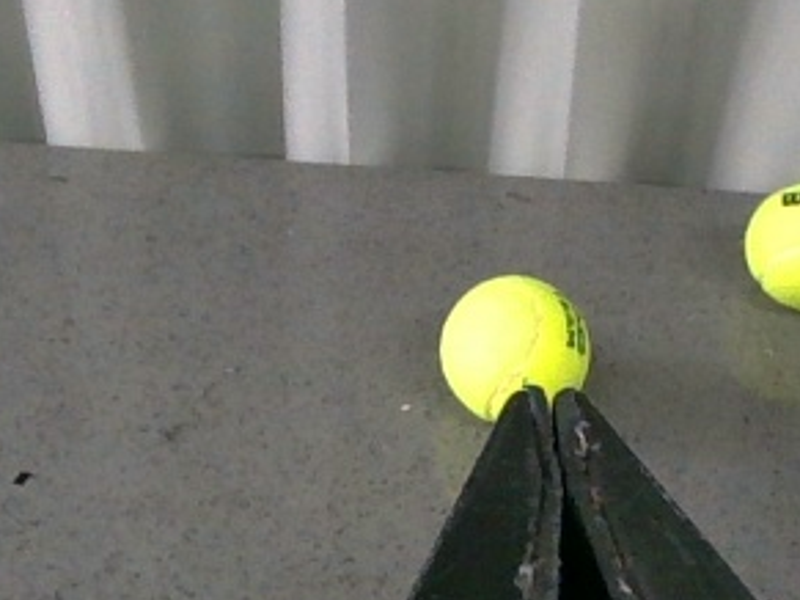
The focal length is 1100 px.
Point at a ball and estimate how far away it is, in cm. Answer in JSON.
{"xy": [515, 331], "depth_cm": 46.7}
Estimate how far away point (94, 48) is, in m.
0.674
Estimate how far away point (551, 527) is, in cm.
8.0
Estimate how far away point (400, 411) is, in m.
0.507
